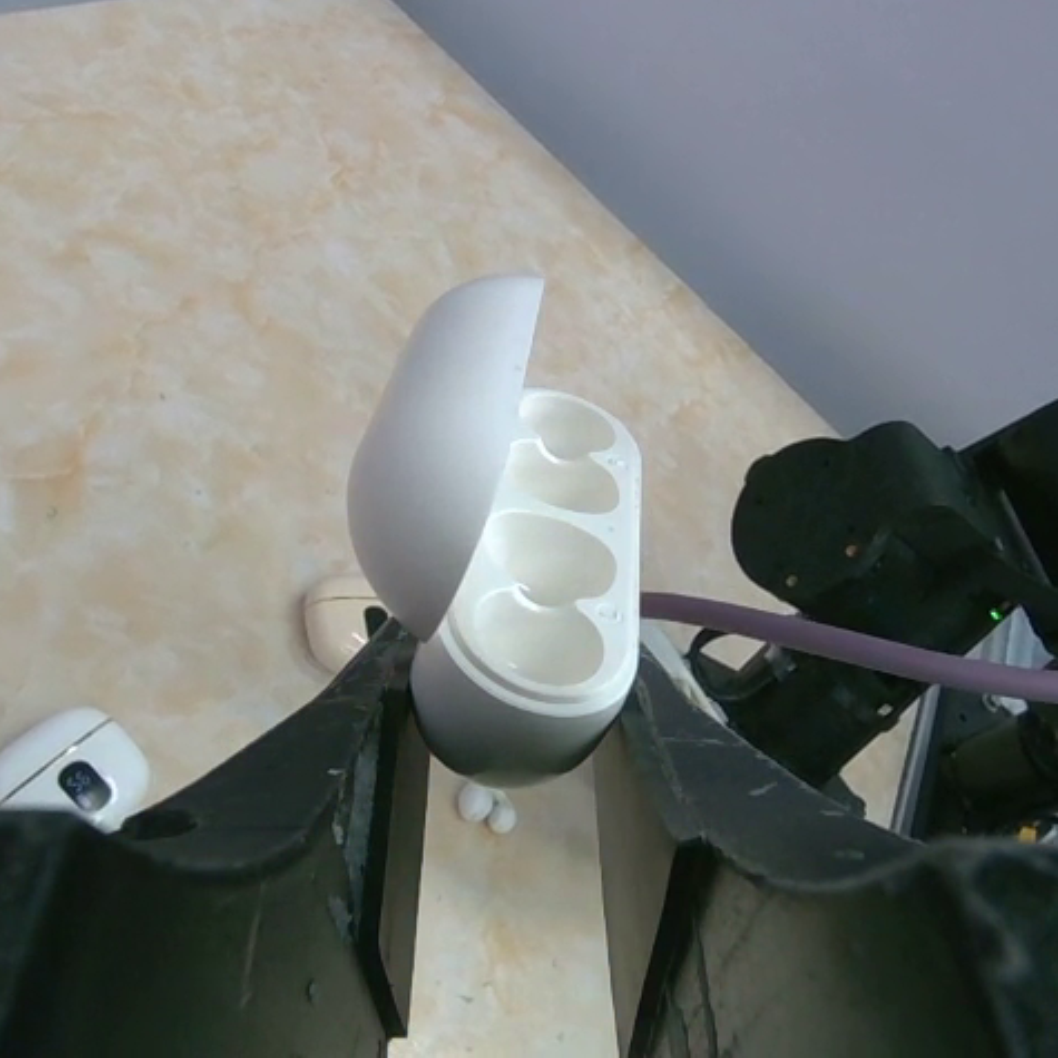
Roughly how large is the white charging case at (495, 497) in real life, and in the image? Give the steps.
Real size ≈ 5.6 cm
Edge pixels: (427, 312), (589, 751)
Size in the image = sqrt((589 - 427)^2 + (751 - 312)^2) = 468 px
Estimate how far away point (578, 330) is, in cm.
68.6
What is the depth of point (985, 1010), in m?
0.030
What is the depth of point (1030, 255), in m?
0.738
